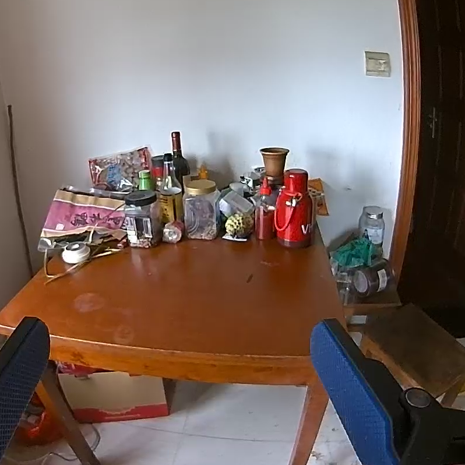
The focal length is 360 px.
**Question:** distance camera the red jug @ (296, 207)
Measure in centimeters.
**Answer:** around 87 cm

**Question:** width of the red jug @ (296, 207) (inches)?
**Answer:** around 4 in

